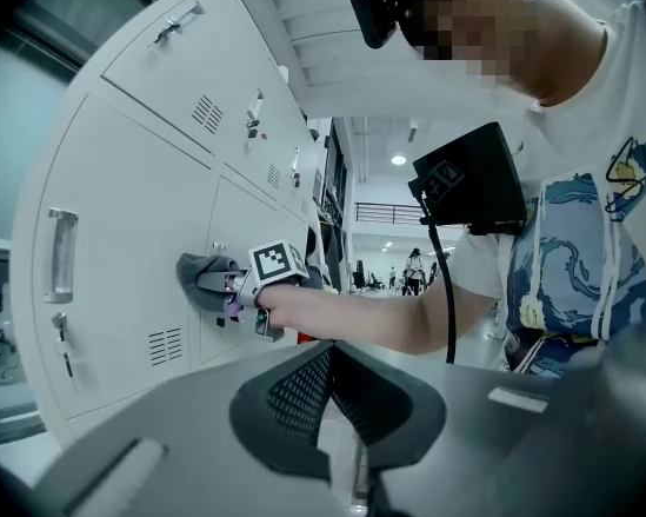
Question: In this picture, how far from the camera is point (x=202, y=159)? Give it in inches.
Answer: 11.4 in

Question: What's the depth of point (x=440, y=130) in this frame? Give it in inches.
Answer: 130.9 in

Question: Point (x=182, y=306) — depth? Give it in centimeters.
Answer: 28.3 cm

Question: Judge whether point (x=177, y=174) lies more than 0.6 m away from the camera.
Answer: no

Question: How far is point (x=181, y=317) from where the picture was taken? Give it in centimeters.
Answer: 28.0 cm

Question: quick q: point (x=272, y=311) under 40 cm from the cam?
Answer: yes

